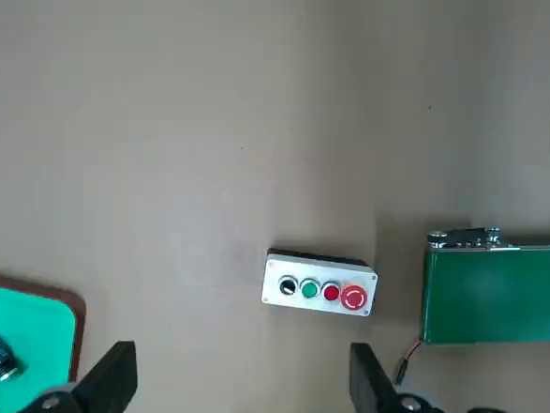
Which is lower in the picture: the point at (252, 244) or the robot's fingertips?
The robot's fingertips.
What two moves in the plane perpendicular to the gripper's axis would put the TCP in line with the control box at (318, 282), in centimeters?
Right: 8.2cm / down: 7.8cm.
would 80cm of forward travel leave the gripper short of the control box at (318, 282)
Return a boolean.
False
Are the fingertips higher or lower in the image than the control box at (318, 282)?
Lower.
